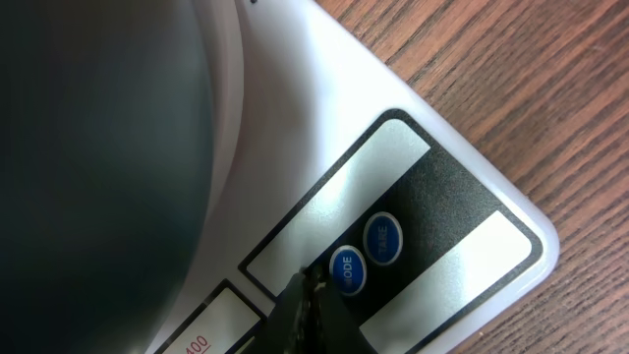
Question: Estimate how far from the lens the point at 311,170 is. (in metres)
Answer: 0.092 m.

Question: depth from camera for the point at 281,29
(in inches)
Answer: Looks like 3.5 in.

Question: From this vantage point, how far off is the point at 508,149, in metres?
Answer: Approximately 0.096 m.

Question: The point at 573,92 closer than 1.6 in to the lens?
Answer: No.

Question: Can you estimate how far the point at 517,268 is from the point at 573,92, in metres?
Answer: Close to 0.053 m.

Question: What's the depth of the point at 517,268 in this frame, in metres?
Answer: Estimated at 0.085 m.

